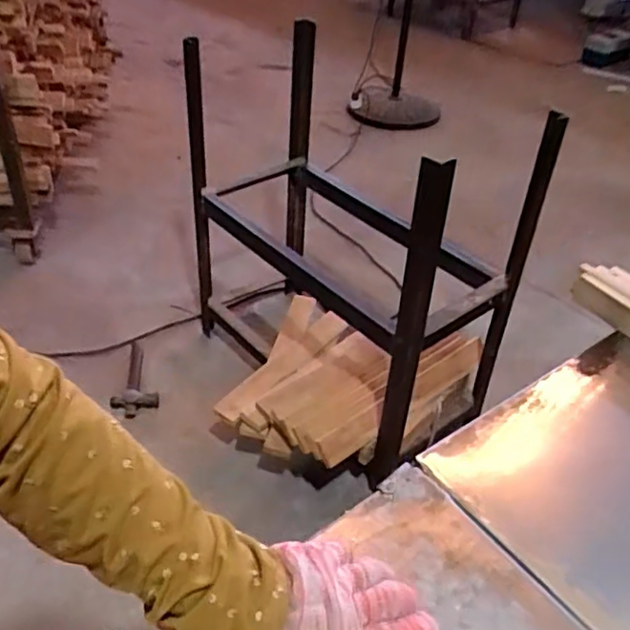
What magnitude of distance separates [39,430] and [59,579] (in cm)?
114.7

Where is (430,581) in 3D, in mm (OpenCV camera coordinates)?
(90, 208, 501)

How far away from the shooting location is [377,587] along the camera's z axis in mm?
434

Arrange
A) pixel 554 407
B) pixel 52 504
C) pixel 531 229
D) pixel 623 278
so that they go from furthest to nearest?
pixel 531 229 → pixel 623 278 → pixel 554 407 → pixel 52 504

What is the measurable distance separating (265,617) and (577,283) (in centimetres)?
55.9

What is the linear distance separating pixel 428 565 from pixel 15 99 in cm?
181.9

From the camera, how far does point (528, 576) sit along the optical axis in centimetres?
50.7

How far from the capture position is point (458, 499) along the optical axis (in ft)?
1.84

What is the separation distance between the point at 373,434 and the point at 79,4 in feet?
7.10

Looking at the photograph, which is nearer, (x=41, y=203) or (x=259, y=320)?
(x=259, y=320)

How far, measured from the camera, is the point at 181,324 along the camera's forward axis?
1816 millimetres

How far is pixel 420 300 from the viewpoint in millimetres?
1119

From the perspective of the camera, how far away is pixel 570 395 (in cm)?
66.3

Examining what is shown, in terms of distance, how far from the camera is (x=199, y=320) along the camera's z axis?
180.1 centimetres

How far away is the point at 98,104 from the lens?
2544 mm

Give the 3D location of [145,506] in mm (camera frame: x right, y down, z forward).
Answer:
(-98, 110, 371)

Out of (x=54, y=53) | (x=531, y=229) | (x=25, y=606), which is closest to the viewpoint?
(x=531, y=229)

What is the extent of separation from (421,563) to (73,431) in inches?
11.82

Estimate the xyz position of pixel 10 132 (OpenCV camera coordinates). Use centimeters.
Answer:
(-88.6, -53.3, 187.7)

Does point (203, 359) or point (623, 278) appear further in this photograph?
point (203, 359)

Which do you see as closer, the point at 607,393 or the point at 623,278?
the point at 607,393

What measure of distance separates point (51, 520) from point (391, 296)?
193.5 cm

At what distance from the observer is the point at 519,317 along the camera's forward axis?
6.509ft
